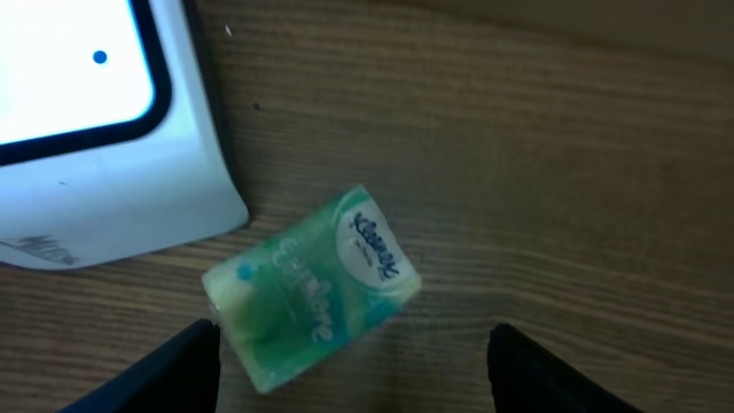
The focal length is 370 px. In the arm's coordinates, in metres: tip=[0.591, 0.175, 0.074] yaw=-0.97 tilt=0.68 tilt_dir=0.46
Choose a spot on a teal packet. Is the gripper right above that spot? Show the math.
Teal packet: at (310, 288)
Where the gripper would land: (348, 326)
Offset right in the image: about -0.016 m
Offset up in the image: about 0.014 m
Image right, in the arm's axes = (cos(yaw), sin(yaw)) = (cos(-0.97), sin(-0.97)) = (0.565, -0.825)
Image up, in the arm's axes = (-sin(yaw), cos(yaw)) = (0.825, 0.565)
Move = offset right * image right + offset up * image up = -0.016 * (0.565, -0.825) + 0.014 * (0.825, 0.565) = (0.003, 0.021) m
Goal = tip + move = (0.591, 0.175) + (0.003, 0.021) = (0.594, 0.196) m
Length of the move = sqrt(0.003^2 + 0.021^2) = 0.021 m
Lined up (within 0.02 m)? 0.021 >= 0.02, so no
